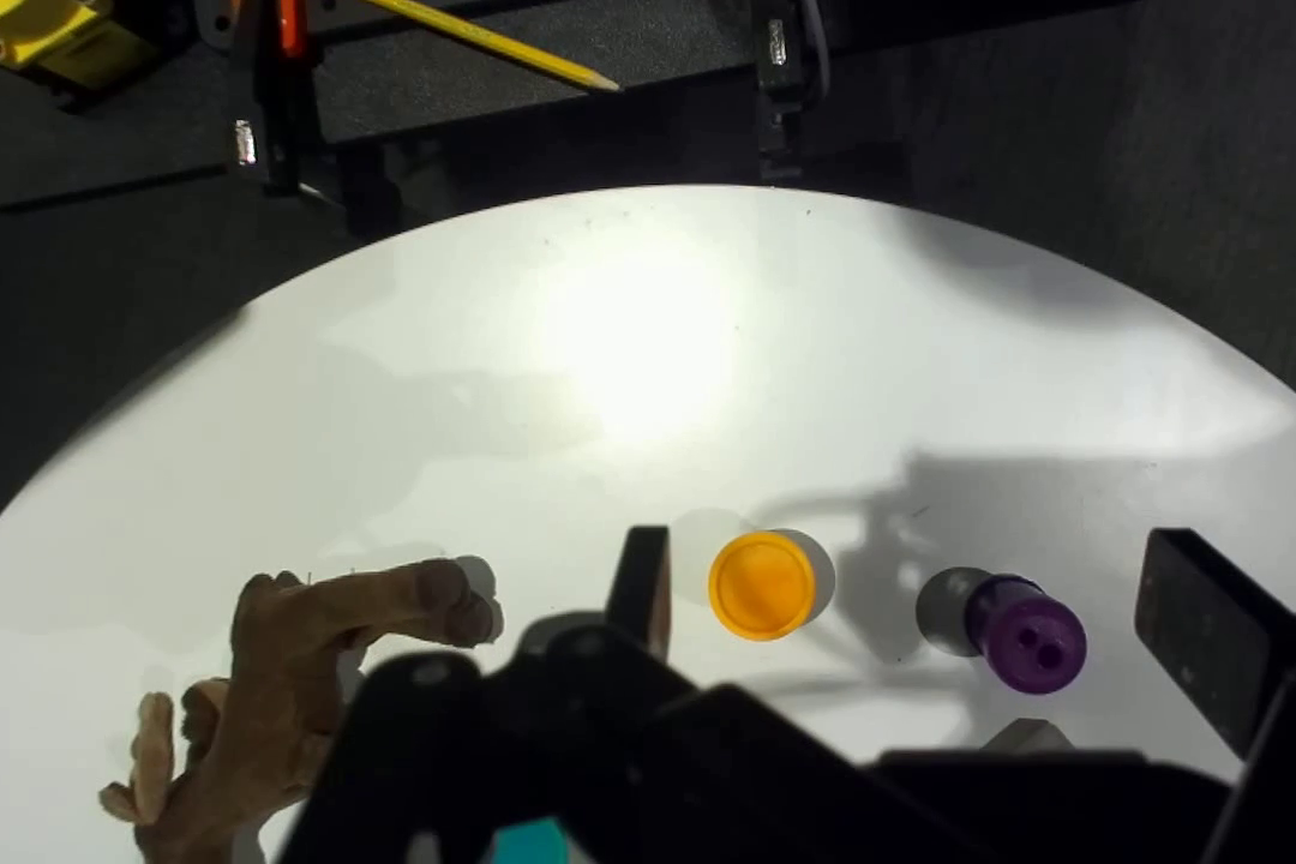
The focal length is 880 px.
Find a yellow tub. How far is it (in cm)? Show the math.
Position in the image: (763, 586)
Endpoints: (762, 532), (762, 640)
Apparent span = 640 - 532 = 108 px
Actual span ≈ 4.9 cm
Distance = focal length × actual span / apparent span = 880 × 4.9 / 108 = 39.9 cm
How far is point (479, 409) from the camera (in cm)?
46.7
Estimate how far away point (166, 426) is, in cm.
47.5
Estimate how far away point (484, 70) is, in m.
0.389
